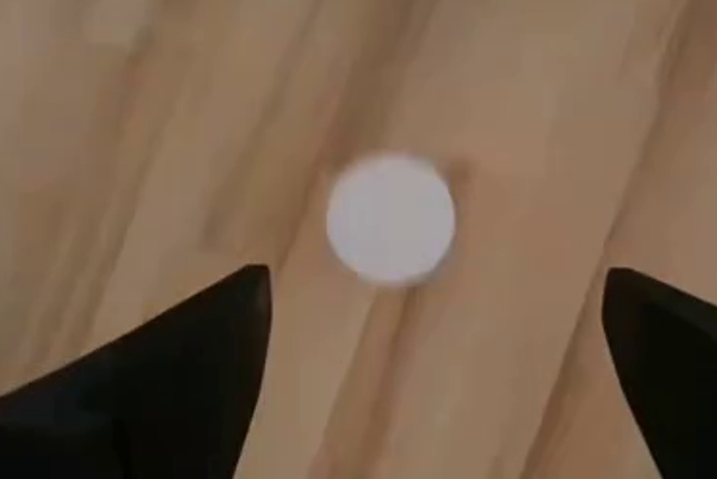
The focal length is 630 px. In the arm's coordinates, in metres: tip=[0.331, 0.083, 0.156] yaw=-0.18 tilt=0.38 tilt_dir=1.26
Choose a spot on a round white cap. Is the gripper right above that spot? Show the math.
Round white cap: pixel (391, 199)
Going straight down, the gripper lands at: (408, 258)
Gap right in the image ≈ -0.006 m
Gap up in the image ≈ 0.020 m
Image right, in the arm's axes = (cos(yaw), sin(yaw)) = (cos(-0.18), sin(-0.18)) = (0.984, -0.179)
Image up, in the arm's axes = (-sin(yaw), cos(yaw)) = (0.179, 0.984)
Move = gap right × image right + gap up × image up = -0.006 × (0.984, -0.179) + 0.020 × (0.179, 0.984) = (-0.002, 0.021) m
Target = tip + move = (0.331, 0.083) + (-0.002, 0.021) = (0.329, 0.104) m
Length of the move = √((-0.002)² + 0.021²) = 0.021 m
Lined up (within 0.02 m)? 0.021 ≥ 0.02, so no
